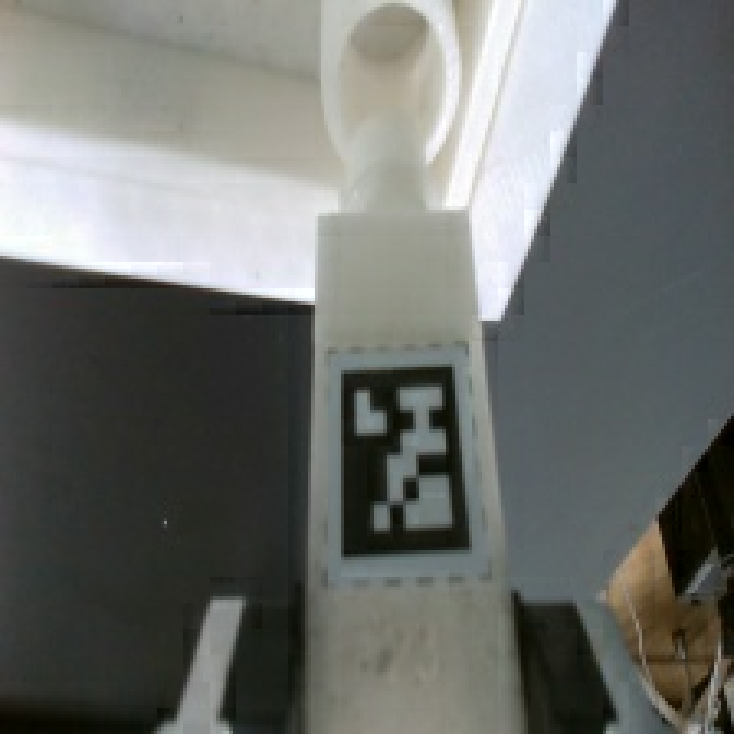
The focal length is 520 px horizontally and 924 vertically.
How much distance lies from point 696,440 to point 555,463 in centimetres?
7.0

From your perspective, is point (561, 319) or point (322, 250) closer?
point (322, 250)

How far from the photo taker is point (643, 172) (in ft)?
0.58

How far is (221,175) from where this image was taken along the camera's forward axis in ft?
0.43

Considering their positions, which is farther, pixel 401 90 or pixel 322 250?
pixel 401 90

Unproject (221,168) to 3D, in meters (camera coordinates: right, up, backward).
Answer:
(-0.038, 0.028, -0.132)

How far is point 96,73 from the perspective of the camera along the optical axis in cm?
13.3

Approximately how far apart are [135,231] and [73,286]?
2.64 inches

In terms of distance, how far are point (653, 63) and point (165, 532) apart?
0.25m

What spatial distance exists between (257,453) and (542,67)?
0.17 metres

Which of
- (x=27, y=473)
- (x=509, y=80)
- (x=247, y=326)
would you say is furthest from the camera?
(x=27, y=473)

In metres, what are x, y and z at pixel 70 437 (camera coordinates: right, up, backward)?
(-0.134, -0.019, -0.230)

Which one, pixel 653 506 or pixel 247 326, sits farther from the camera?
pixel 653 506

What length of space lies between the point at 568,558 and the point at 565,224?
0.17m

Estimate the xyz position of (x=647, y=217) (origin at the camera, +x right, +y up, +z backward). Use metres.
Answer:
(0.100, 0.029, -0.189)

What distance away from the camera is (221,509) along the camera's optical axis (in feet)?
0.87

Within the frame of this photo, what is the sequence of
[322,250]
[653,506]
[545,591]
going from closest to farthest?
[322,250] → [653,506] → [545,591]

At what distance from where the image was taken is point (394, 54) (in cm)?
14.1

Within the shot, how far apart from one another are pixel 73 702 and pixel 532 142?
39.8cm

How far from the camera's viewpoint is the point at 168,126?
0.13 meters

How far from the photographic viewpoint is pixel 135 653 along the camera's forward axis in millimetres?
344

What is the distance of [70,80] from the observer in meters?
0.13

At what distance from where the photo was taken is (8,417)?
0.22 m
